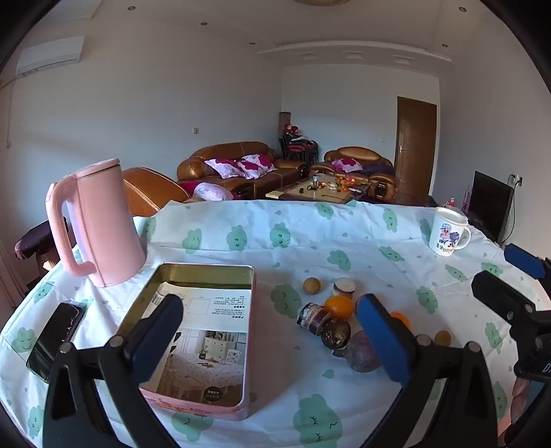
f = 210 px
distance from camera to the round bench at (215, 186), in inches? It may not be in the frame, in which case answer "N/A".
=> N/A
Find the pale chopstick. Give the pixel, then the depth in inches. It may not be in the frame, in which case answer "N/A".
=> N/A
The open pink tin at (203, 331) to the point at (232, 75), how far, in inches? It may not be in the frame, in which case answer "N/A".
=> around 153.5 in
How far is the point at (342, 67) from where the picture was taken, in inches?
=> around 127.9 in
